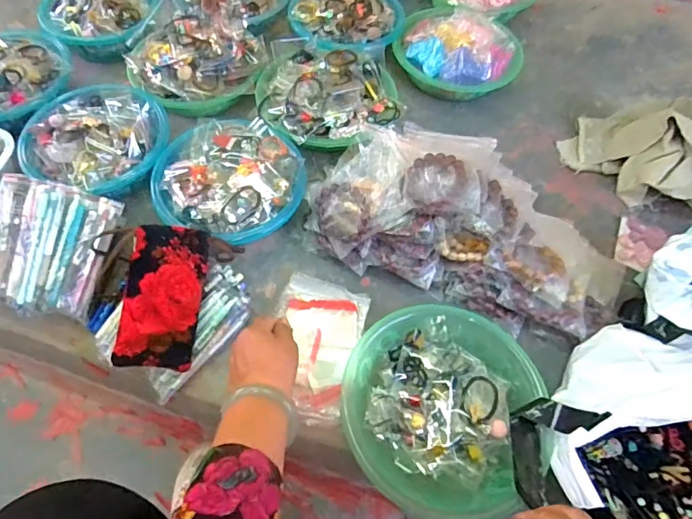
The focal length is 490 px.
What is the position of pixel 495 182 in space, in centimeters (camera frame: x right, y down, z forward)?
(20.6, -10.9, 69.1)

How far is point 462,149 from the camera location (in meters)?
0.697

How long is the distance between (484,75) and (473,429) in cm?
60.0

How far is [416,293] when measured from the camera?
0.732m

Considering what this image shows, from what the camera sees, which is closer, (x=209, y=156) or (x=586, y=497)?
(x=586, y=497)

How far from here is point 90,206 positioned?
651mm

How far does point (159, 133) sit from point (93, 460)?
0.513 meters

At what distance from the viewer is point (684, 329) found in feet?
2.162

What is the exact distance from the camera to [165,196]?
0.691 meters

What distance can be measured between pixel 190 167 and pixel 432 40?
0.504m

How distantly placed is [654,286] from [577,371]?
0.152 metres

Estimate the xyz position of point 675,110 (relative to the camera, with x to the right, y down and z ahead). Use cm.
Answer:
(53.7, -24.6, 82.4)

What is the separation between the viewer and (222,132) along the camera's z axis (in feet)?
2.456

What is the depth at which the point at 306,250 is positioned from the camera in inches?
29.64

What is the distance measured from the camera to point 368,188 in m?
0.700

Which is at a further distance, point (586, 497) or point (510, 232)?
point (510, 232)

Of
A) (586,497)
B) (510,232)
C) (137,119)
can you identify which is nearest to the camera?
(586,497)

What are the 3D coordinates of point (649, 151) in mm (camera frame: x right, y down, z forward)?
(500, -182, 836)

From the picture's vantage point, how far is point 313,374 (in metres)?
0.671

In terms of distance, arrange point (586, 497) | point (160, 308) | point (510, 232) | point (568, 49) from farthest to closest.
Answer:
1. point (568, 49)
2. point (510, 232)
3. point (160, 308)
4. point (586, 497)

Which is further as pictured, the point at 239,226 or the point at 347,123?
the point at 347,123

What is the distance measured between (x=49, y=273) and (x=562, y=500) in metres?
0.658

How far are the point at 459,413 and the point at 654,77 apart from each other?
2.898ft
